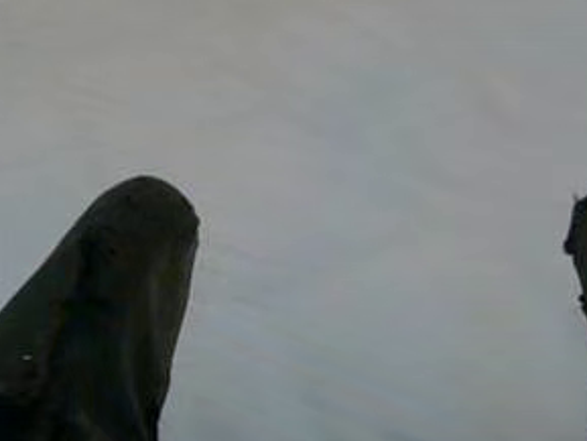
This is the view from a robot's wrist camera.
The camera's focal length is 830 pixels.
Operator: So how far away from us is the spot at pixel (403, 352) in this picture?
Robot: 31.1 cm.
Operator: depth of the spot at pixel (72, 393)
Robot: Its depth is about 6.7 cm.
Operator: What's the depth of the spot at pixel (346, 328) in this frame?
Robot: It's 32.1 cm away.
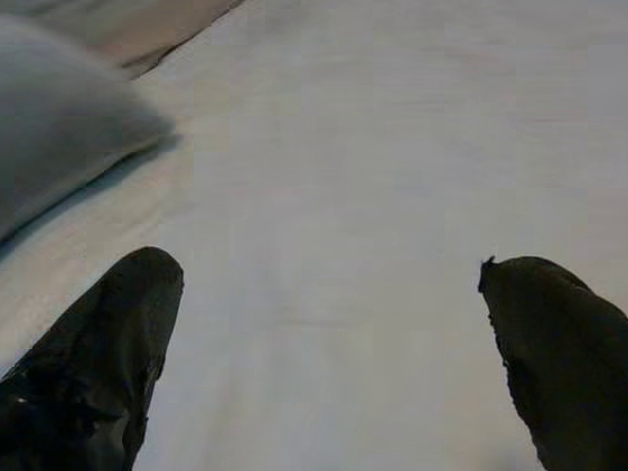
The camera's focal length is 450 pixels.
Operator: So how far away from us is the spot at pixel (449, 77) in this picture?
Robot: 46.1 cm.
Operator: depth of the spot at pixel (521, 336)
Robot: Its depth is about 8.9 cm.
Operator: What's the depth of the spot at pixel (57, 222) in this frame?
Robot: It's 37.8 cm away.
